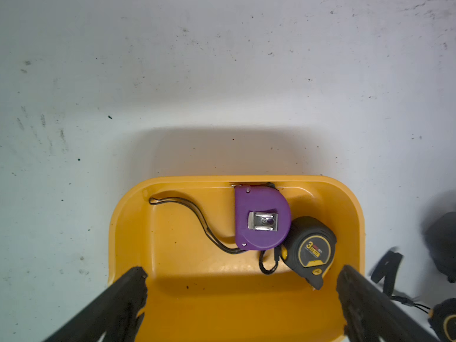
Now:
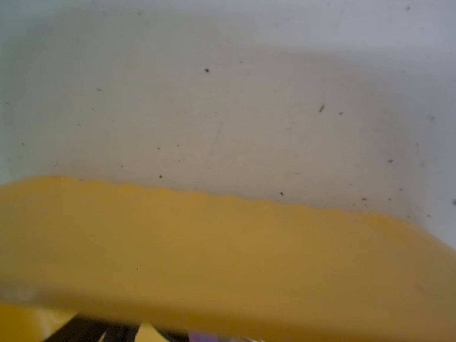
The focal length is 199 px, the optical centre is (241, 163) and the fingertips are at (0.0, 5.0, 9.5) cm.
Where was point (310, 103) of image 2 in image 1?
[267, 147]
